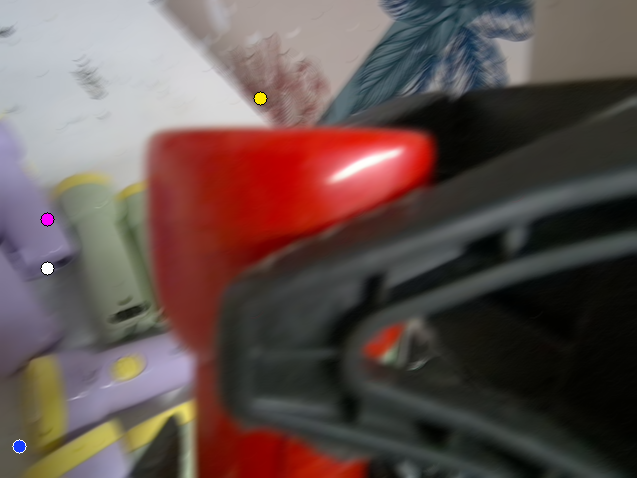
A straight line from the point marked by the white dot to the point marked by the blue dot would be 0.101 meters long.
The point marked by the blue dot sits 0.155 meters from the camera.
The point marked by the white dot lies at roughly 0.197 meters from the camera.
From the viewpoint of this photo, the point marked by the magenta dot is 0.198 meters away.
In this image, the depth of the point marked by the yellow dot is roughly 0.666 meters.
